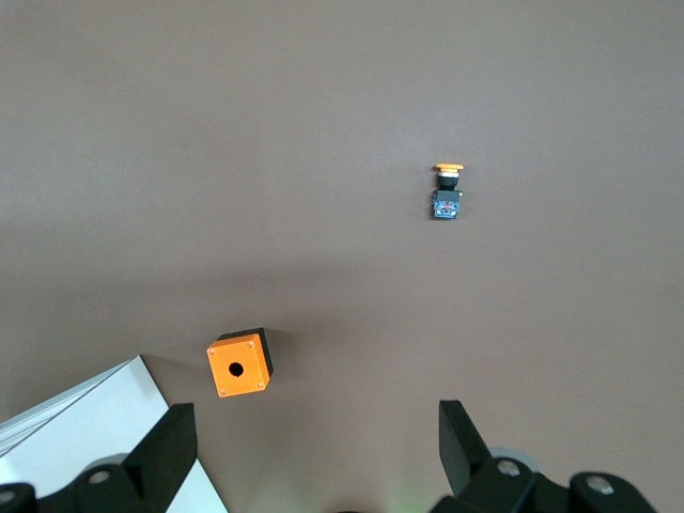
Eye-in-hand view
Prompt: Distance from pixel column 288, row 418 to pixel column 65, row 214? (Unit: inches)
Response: about 18.7 in

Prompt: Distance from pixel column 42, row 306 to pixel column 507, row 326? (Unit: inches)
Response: about 29.0 in

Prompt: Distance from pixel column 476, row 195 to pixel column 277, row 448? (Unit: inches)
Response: about 20.2 in

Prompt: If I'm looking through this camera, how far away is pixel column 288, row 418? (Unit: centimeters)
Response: about 67.2 cm

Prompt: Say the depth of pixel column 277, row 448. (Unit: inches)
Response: about 26.8 in

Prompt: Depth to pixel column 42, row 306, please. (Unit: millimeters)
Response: about 659 mm

